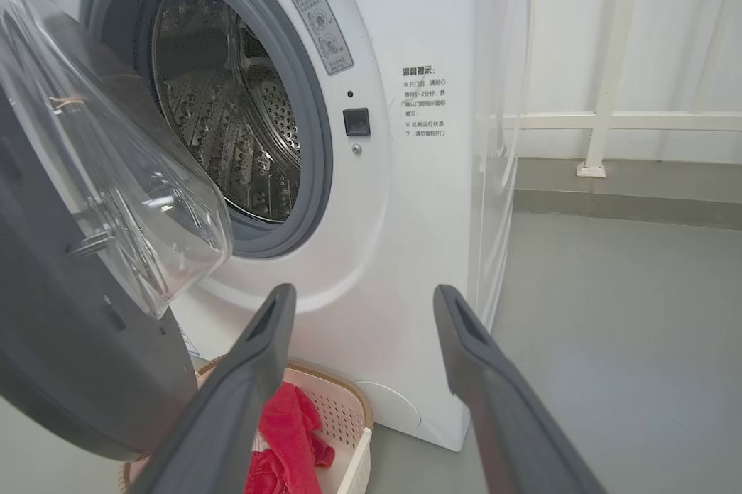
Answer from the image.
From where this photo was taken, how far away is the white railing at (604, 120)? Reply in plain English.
Looks like 83.6 cm.
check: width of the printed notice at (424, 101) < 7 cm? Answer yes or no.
Yes.
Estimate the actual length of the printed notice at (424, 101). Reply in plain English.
About 4.6 cm, I think.
